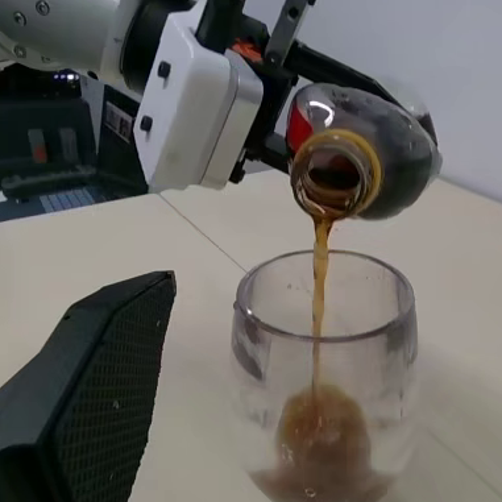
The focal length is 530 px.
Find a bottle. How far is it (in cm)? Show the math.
Position in the image: (365, 158)
Opposite edges: (363, 92), (363, 218)
Span in pixels = 218 - 92 = 126 px
Physical span: about 4.3 cm
Depth = focal length * physical span / span in pixels = 530 * 4.3 / 126 = 18.1 cm
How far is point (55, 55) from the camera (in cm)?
23.4
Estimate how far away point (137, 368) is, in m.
0.08
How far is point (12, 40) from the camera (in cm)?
23.2
